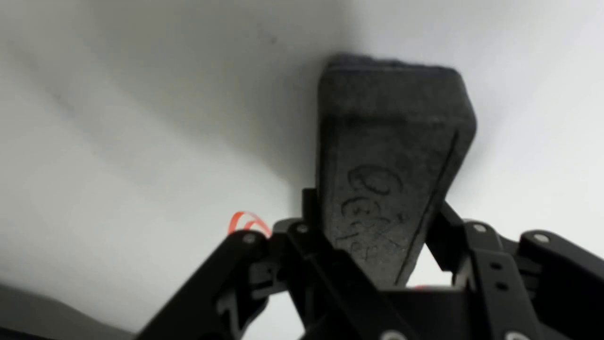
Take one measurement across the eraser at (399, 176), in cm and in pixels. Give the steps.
Real span ≈ 4.6 cm
Edge pixels: (317, 165), (451, 183)
Span in the image = √((451 - 317)² + (183 - 165)²) = 135 px
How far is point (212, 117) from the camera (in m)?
0.169
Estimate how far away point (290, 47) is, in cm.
13.3
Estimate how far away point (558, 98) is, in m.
0.133
